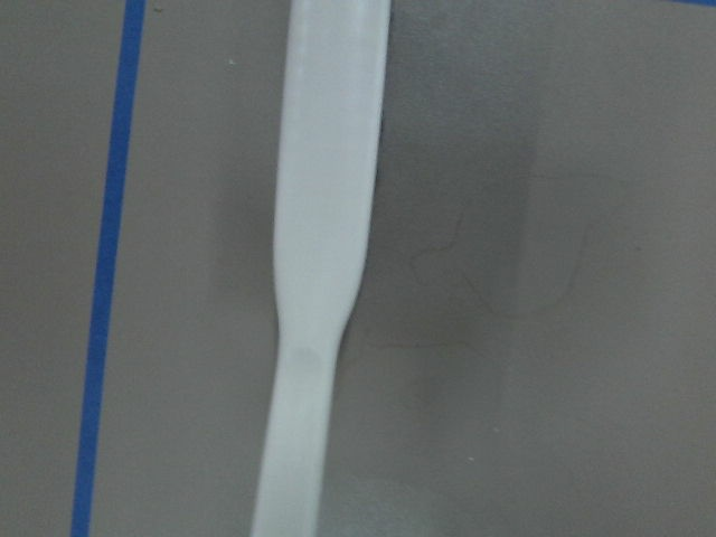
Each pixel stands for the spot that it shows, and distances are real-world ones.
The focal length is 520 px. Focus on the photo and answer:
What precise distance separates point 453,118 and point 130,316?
19.2 cm

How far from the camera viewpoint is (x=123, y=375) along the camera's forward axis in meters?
0.271

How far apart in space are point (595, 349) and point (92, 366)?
258mm

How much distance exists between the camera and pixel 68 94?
260 mm

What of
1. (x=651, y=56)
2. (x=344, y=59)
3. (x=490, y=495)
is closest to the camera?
(x=344, y=59)

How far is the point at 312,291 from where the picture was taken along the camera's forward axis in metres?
0.234

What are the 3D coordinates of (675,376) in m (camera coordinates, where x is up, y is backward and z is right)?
(-0.054, -0.256, 0.156)

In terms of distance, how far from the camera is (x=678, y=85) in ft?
0.801

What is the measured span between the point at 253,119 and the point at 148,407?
0.522 ft

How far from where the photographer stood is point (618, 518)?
263mm

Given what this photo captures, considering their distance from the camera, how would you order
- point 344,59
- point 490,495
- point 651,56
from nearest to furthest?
1. point 344,59
2. point 651,56
3. point 490,495

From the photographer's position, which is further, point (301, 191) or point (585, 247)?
point (585, 247)

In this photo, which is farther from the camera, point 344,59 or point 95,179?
point 95,179

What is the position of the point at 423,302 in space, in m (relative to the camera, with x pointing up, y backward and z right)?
(-0.018, -0.259, 0.032)

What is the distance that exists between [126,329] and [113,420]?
50mm

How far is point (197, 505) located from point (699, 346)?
269mm

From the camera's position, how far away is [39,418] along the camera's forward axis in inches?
10.84

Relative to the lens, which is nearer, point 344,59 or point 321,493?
point 344,59

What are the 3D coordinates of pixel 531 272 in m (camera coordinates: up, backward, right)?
(-0.003, -0.255, 0.085)

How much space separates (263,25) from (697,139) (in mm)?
216

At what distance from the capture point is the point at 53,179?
264 millimetres

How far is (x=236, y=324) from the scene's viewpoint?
26.5 centimetres

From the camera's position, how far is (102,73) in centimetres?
25.8
